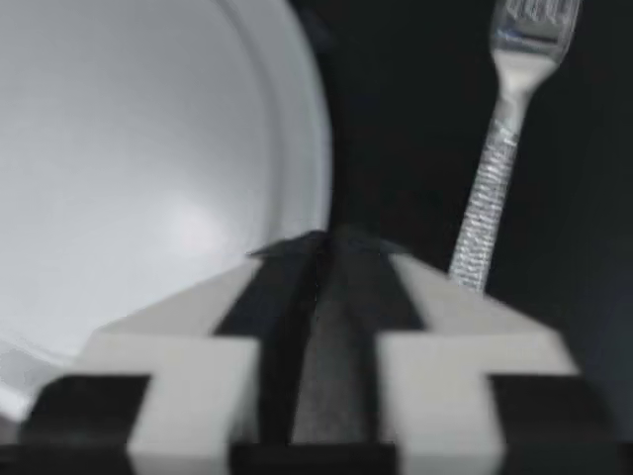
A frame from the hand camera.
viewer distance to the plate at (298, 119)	26.3 cm
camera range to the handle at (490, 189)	24.7 cm
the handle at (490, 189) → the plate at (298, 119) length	8.3 cm
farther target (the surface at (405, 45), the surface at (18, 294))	the surface at (18, 294)
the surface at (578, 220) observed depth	24.0 cm
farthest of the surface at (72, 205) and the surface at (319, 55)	the surface at (72, 205)
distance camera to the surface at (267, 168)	27.4 cm
